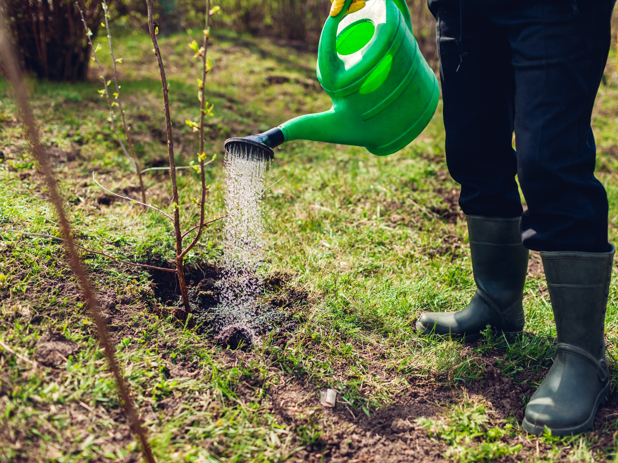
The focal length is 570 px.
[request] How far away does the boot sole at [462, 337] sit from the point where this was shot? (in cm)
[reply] 150.4 cm
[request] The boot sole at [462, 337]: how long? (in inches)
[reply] 11.1 in
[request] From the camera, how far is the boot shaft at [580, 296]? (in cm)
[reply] 122.7 cm
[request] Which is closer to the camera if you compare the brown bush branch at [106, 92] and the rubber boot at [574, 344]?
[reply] the rubber boot
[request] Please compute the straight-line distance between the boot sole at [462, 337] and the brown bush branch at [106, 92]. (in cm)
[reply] 135.8 cm
